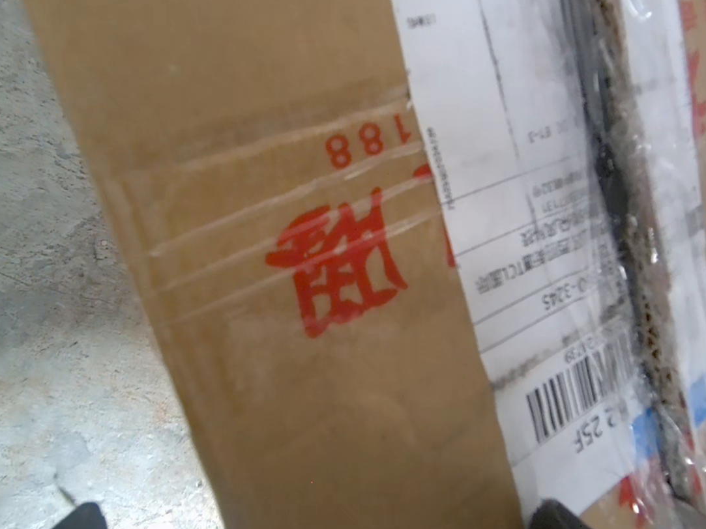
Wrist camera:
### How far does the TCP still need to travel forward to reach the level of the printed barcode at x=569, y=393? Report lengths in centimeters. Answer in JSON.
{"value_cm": 1.4}

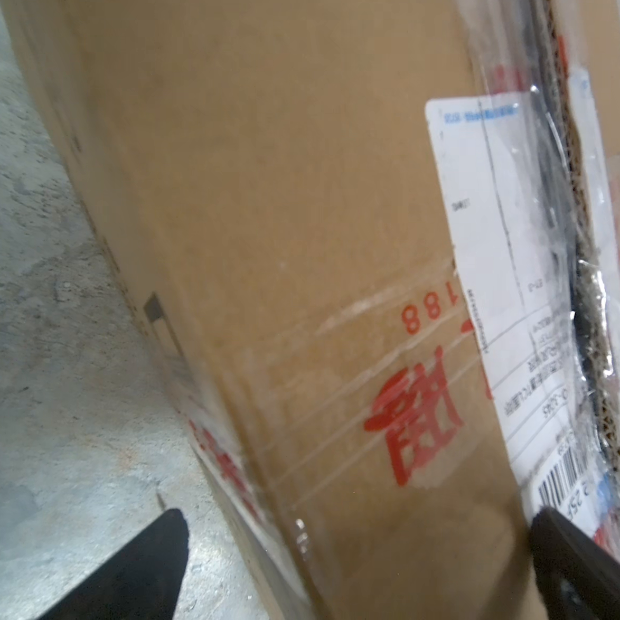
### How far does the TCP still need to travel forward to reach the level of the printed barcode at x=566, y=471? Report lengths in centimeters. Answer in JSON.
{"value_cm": 1.2}

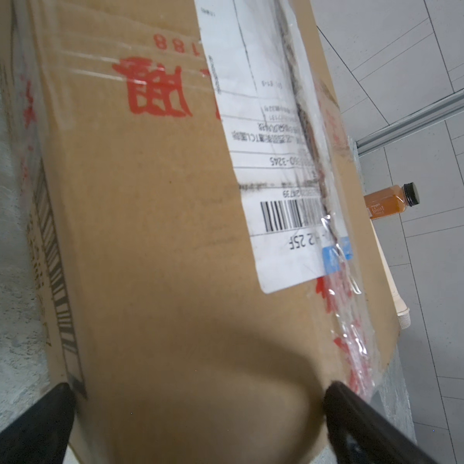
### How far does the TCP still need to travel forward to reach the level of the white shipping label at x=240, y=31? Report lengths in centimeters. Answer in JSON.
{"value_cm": 6.6}

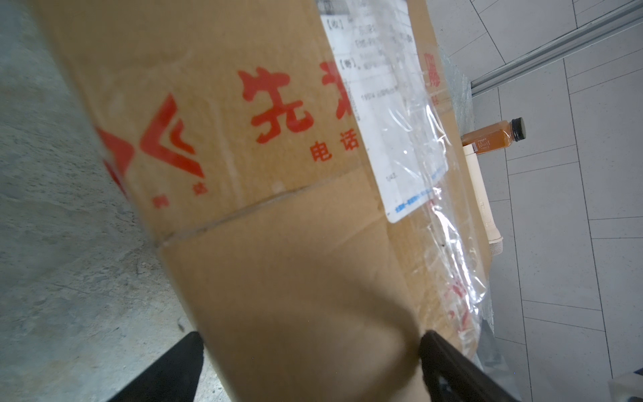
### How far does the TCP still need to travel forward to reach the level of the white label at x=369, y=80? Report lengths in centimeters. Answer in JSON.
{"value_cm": 5.3}

